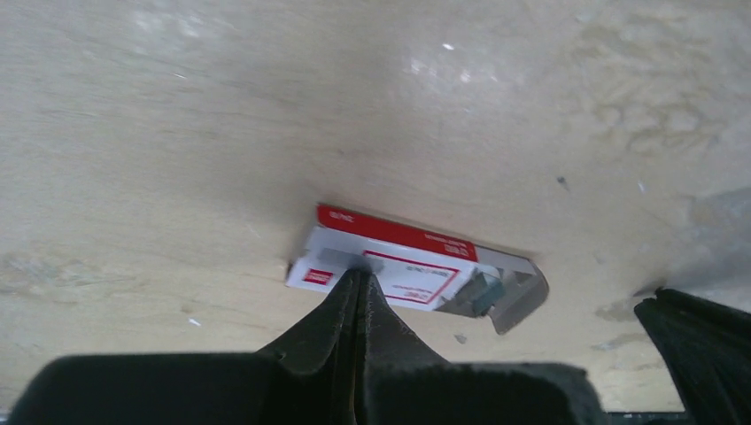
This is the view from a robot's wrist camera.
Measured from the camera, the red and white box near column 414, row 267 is 14.9 cm away.
